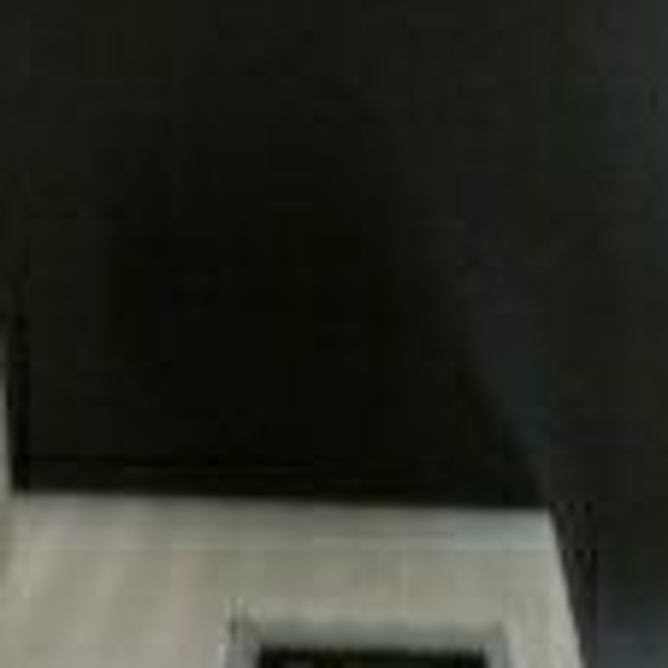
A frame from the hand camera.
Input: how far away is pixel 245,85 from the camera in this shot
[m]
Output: 0.089 metres
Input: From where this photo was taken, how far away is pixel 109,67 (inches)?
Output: 3.5 inches
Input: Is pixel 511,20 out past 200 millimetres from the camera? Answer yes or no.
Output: no
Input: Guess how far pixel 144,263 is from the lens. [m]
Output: 0.093 metres
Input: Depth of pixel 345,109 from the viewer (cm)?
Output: 8.9 centimetres
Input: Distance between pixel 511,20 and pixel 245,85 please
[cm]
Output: 2.5 centimetres
